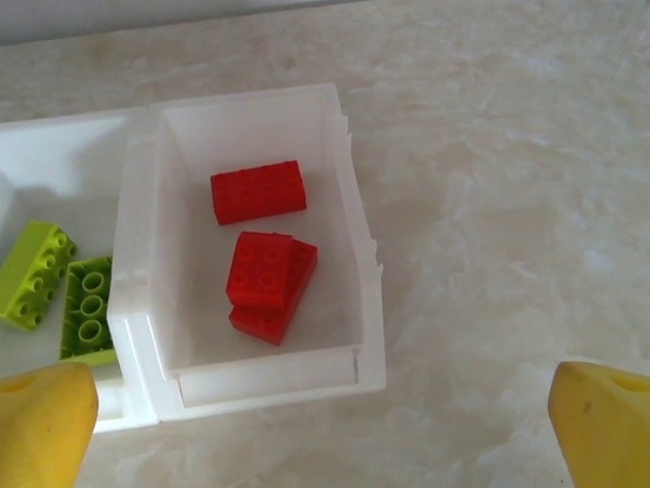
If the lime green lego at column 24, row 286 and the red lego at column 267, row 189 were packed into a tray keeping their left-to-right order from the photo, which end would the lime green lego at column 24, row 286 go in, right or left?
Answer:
Left
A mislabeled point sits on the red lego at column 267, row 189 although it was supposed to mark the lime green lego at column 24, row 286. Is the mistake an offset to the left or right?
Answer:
Right
